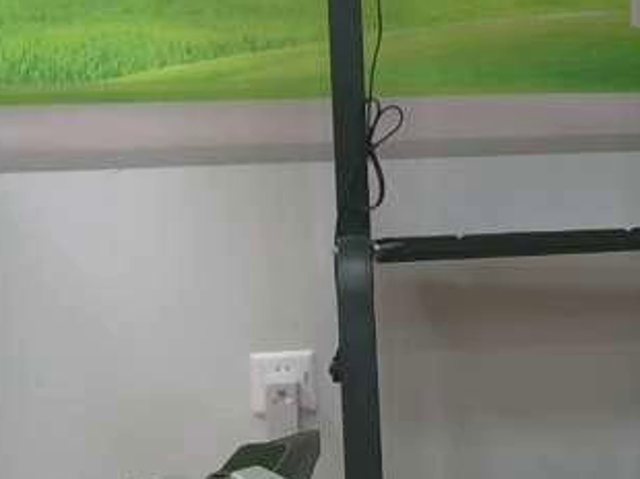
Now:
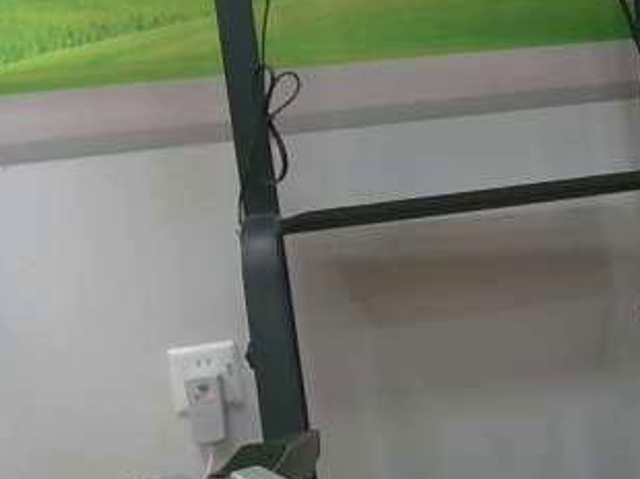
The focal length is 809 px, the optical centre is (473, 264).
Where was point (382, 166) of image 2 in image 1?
[468, 196]
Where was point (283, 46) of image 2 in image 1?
[387, 76]
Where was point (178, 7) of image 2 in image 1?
[291, 32]
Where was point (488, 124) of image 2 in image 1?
[571, 164]
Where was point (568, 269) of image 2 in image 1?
[636, 309]
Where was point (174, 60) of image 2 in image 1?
[282, 82]
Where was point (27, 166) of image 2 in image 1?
[139, 171]
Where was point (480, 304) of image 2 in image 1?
[548, 336]
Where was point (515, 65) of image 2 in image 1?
[602, 109]
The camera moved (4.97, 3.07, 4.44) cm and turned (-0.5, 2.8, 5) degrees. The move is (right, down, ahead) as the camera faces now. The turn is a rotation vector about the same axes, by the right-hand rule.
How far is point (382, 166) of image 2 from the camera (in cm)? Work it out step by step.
Match in image 1: (468, 196)
Lens distortion: small
Corrected for the turn = (468, 196) rotated by (0.5, -2.8, -5) degrees = (422, 191)
Disparity in x = 422 − 382 = 40 px
Pixels from centre = 422 − 473 = -51 px
Depth = (focal length × move right − pixels from centre × move ahead) ÷ disparity = (809 × 4.97 − (-51) × 4.44) ÷ 40 = (4020.73 − (-226.44)) ÷ 40 = 4247.17 ÷ 40 = 106.2 cm
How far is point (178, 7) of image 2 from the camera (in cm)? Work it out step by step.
Match in image 1: (291, 32)
Lens distortion: small
Corrected for the turn = (291, 32) rotated by (0.5, -2.8, -5) degrees = (228, 40)
Disparity in x = 228 − 178 = 50 px
Pixels from centre = 228 − 473 = -245 px
Depth = (focal length × move right − pixels from centre × move ahead) ÷ disparity = (809 × 4.97 − (-245) × 4.44) ÷ 50 = (4020.73 − (-1087.8)) ÷ 50 = 5108.53 ÷ 50 = 102.2 cm
